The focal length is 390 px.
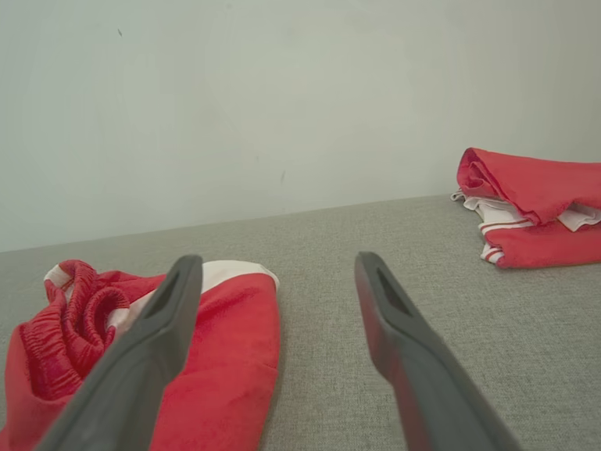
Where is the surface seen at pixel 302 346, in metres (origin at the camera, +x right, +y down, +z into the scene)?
(0.001, 0.079, 0.248)

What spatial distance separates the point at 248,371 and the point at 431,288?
15.0 cm

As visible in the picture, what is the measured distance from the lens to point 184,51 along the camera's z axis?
569 mm

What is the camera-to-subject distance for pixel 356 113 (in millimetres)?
582

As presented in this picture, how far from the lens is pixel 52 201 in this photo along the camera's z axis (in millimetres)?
676

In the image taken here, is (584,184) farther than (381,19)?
No

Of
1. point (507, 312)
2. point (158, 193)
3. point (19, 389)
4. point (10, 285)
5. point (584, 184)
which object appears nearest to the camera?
point (19, 389)

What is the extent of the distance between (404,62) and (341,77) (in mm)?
87

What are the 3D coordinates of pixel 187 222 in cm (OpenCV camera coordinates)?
(-19.7, -0.6, 67.3)

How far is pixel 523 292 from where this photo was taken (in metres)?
0.262

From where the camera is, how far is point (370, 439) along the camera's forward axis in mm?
185

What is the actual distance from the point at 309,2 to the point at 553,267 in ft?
1.465

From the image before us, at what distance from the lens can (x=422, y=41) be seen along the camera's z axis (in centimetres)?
53.8

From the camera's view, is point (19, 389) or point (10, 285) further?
point (10, 285)

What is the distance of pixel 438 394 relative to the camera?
0.066 m

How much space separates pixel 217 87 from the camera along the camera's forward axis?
0.585 m

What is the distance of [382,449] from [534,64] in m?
0.555

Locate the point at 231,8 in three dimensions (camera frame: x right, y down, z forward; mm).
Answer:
(-94, -295, 544)

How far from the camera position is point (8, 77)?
601 millimetres

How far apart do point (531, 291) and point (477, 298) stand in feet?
0.120

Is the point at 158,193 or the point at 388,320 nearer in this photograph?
the point at 388,320

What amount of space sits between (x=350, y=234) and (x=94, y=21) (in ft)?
1.615

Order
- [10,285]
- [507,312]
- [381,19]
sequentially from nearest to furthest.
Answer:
[507,312] → [10,285] → [381,19]
